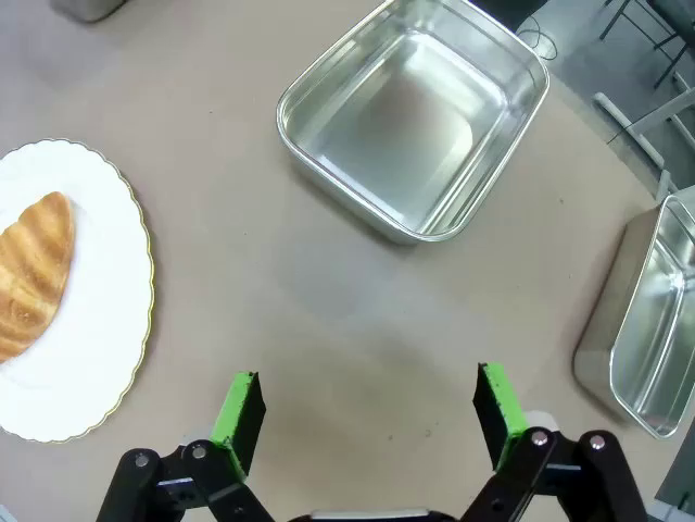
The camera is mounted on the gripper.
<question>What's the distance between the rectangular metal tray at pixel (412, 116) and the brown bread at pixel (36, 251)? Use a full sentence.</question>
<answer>The real-world distance between the rectangular metal tray at pixel (412, 116) and the brown bread at pixel (36, 251) is approximately 11.1 inches.</answer>
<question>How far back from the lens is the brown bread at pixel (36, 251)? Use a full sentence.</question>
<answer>The depth at the brown bread at pixel (36, 251) is 7.8 inches.</answer>
